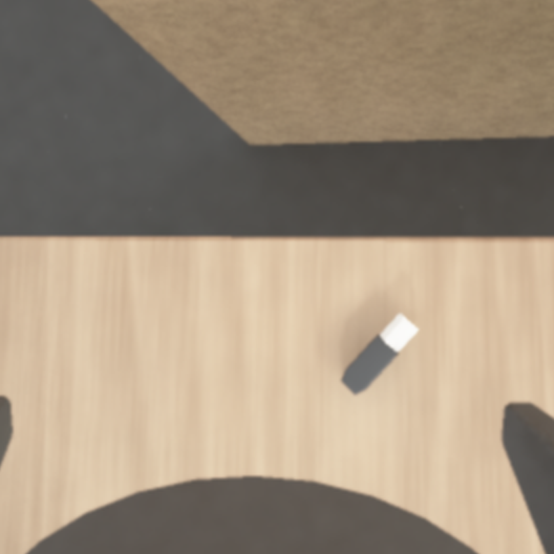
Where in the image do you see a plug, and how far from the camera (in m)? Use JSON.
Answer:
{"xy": [377, 356], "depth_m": 0.391}

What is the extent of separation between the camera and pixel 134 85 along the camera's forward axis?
48.10 inches

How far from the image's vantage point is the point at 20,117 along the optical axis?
1259 mm

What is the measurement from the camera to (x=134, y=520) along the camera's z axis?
0.07 metres

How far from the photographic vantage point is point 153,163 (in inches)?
47.62

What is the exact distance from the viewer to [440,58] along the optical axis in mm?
757

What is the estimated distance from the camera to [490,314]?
0.39 meters

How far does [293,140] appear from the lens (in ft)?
3.76
